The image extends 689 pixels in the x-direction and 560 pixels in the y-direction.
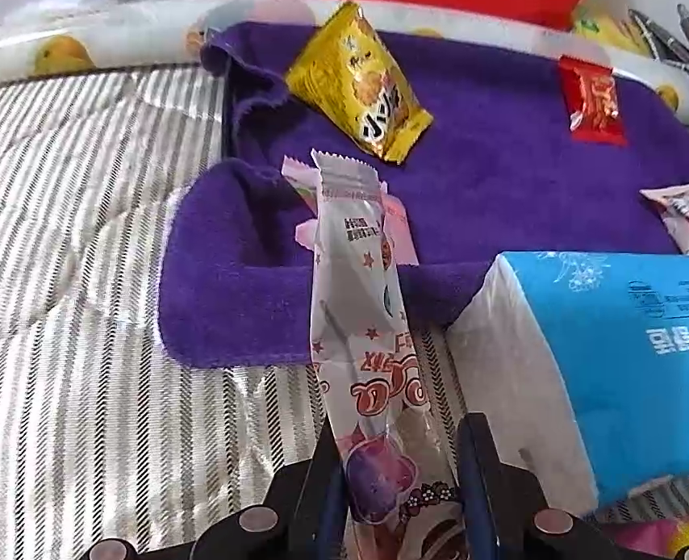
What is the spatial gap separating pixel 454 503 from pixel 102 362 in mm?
136

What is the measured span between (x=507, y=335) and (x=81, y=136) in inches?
9.77

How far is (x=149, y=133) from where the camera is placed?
0.843ft

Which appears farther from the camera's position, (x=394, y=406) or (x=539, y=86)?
(x=539, y=86)

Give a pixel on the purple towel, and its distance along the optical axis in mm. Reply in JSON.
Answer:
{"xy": [502, 155], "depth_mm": 282}

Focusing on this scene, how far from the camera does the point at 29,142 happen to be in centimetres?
24.1

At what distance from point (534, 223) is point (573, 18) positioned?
0.280 m

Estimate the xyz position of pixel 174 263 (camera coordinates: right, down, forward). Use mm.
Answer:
(-59, -6, 164)

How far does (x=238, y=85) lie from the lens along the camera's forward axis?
24.0 cm

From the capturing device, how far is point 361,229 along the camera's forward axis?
10.0 cm

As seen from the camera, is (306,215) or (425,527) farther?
(306,215)

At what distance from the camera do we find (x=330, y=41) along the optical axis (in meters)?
0.247

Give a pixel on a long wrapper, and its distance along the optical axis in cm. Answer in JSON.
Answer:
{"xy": [373, 365], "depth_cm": 9.8}

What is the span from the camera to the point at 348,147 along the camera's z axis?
0.841 ft

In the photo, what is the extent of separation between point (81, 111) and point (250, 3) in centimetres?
12.5

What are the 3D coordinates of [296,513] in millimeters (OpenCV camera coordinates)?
(-9, 40, 79)

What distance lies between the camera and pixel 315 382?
0.178 meters

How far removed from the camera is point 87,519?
0.133 metres

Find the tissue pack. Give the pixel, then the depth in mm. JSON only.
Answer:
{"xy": [655, 365], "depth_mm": 128}

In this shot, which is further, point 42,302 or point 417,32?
point 417,32
